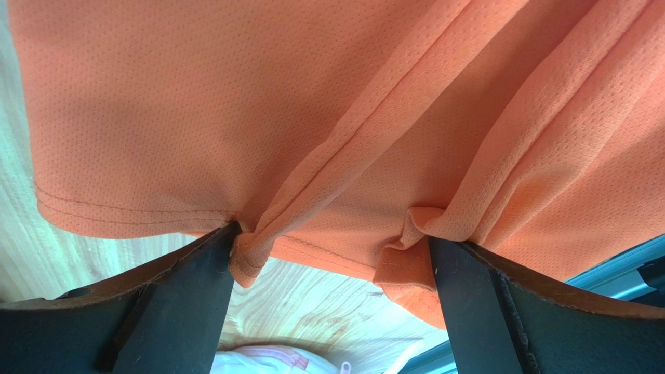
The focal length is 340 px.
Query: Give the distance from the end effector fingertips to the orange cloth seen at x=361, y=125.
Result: 6.0 cm
